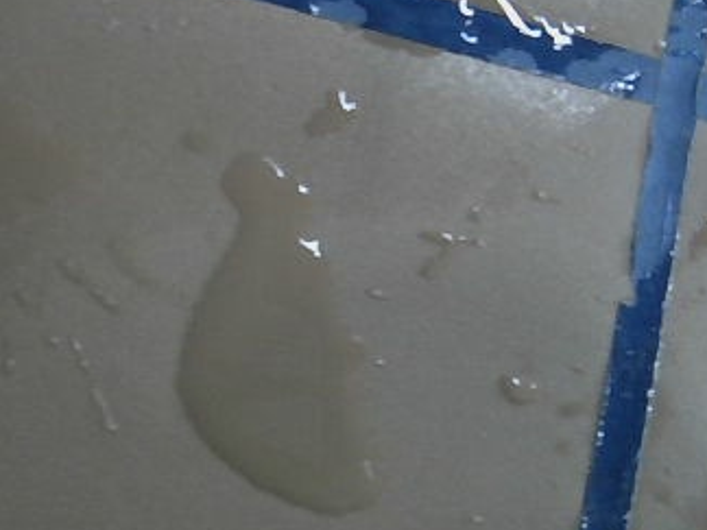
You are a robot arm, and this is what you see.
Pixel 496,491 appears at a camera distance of 0.197 m.
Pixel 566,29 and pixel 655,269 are 0.052 m apart.
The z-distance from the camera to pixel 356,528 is 0.190 m.
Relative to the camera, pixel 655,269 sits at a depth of 0.211 m.
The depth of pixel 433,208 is 0.201 m.
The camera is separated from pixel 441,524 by 0.193 m.
